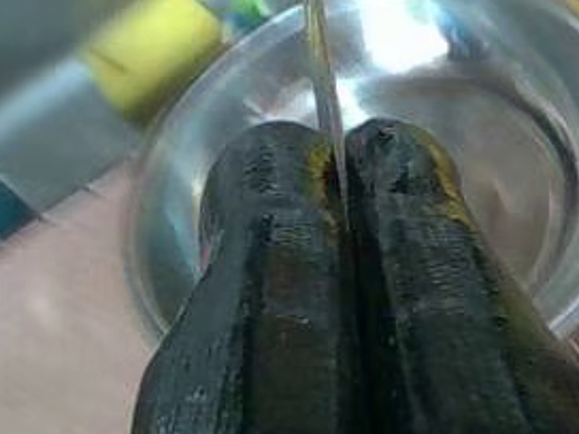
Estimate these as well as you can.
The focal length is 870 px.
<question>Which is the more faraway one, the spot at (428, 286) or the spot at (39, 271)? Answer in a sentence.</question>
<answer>Of the two, the spot at (428, 286) and the spot at (39, 271), the farther is the spot at (39, 271).</answer>
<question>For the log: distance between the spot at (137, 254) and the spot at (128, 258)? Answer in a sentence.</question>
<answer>The direct distance between the spot at (137, 254) and the spot at (128, 258) works out to 0.3 centimeters.</answer>
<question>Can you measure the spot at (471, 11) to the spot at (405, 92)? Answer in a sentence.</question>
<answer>The spot at (405, 92) lies at a distance from the spot at (471, 11) of about 3.2 centimeters.</answer>
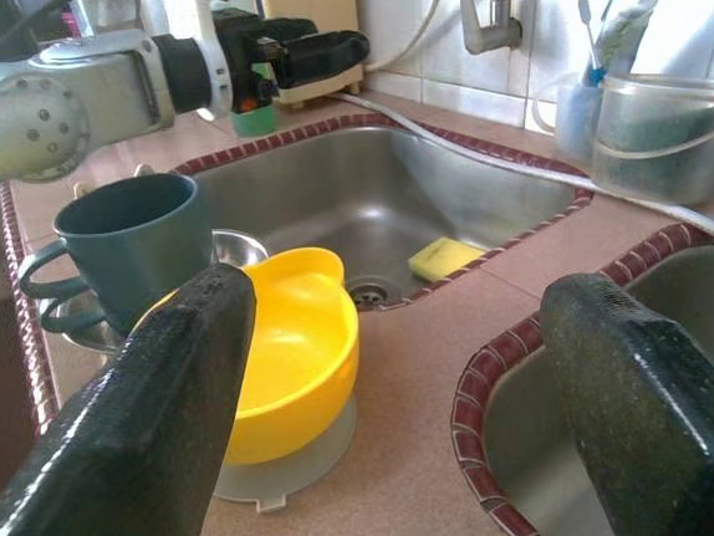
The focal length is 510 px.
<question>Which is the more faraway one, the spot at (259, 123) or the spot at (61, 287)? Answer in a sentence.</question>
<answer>Of the two, the spot at (259, 123) and the spot at (61, 287), the farther is the spot at (259, 123).</answer>
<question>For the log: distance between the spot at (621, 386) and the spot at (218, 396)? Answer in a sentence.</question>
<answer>The direct distance between the spot at (621, 386) and the spot at (218, 396) works out to 6.0 centimeters.</answer>
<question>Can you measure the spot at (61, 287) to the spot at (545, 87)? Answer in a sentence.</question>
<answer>The spot at (545, 87) lies at a distance from the spot at (61, 287) of about 53.5 centimeters.</answer>
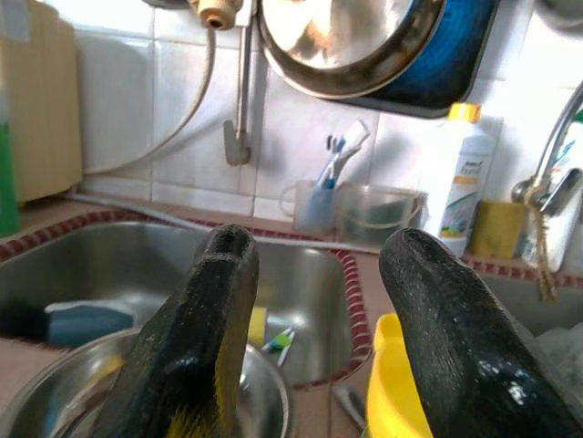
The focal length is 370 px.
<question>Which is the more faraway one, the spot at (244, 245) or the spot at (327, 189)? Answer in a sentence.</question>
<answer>Of the two, the spot at (244, 245) and the spot at (327, 189), the farther is the spot at (327, 189).</answer>
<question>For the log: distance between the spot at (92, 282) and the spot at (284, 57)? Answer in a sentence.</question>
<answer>The direct distance between the spot at (92, 282) and the spot at (284, 57) works out to 44.6 centimeters.</answer>
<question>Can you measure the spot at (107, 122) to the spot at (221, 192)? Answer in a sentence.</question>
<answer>The spot at (221, 192) lies at a distance from the spot at (107, 122) of about 23.2 centimeters.</answer>
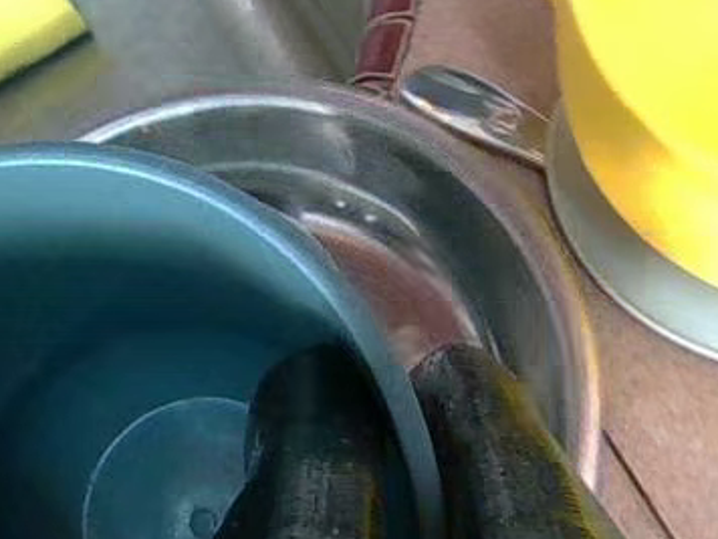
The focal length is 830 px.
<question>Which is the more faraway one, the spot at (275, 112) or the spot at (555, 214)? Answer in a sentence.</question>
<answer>Of the two, the spot at (275, 112) and the spot at (555, 214), the farther is the spot at (555, 214).</answer>
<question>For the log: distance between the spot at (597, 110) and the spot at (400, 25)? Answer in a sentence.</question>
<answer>The direct distance between the spot at (597, 110) and the spot at (400, 25) works out to 10.1 centimeters.</answer>
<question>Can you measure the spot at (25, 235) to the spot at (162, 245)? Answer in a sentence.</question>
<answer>The spot at (162, 245) lies at a distance from the spot at (25, 235) of about 1.3 centimeters.</answer>
